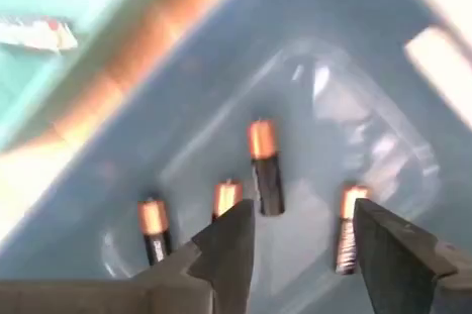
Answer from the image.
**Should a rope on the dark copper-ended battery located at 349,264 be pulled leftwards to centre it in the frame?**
Yes.

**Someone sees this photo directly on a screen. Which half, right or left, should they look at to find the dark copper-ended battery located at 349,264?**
Right.

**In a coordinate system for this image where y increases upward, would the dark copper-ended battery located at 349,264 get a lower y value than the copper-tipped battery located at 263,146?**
Yes.

